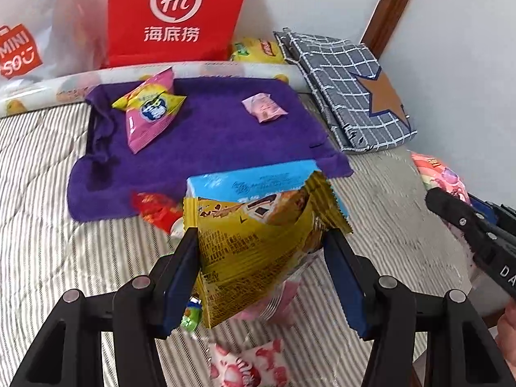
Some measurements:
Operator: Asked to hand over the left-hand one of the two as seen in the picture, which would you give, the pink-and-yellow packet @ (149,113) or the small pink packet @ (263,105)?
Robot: the pink-and-yellow packet
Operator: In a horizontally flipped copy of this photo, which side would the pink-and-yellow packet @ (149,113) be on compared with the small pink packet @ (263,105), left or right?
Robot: right
